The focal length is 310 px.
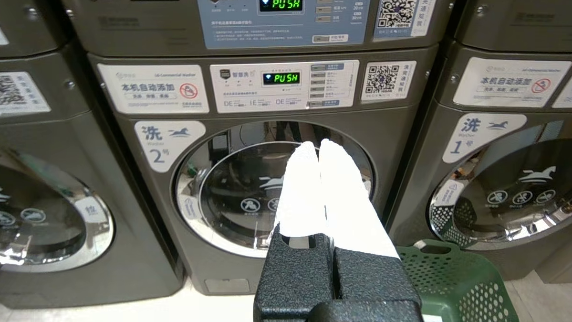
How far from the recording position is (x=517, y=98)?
64.0 cm

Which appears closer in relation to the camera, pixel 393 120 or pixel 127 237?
pixel 393 120

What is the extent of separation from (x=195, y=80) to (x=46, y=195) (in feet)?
1.76

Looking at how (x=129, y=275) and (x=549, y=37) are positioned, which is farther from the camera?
(x=129, y=275)

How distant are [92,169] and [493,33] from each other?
0.89m

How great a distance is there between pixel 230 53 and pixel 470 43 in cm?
45.1

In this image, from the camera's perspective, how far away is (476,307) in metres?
1.04

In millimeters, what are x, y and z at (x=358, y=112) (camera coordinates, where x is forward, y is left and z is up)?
(674, -158, 106)

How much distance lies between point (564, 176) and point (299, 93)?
796mm

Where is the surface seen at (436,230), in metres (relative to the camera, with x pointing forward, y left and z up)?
(0.963, -0.472, -0.216)

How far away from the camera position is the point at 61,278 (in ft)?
3.41

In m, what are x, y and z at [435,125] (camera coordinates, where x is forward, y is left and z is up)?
(0.722, -0.349, 0.083)

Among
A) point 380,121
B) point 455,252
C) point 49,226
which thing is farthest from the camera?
point 455,252

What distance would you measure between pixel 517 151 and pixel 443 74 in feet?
0.99

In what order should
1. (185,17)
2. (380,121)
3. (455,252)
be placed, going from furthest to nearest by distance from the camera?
(455,252)
(380,121)
(185,17)

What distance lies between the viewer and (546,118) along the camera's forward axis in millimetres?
674

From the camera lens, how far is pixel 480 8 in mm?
543

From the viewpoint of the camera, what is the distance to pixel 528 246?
107.3cm

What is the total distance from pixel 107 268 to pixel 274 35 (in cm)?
94.4

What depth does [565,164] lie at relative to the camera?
80.5 centimetres

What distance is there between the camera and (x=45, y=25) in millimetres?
545

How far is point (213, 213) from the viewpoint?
34.55 inches

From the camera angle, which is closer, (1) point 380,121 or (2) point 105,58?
(2) point 105,58
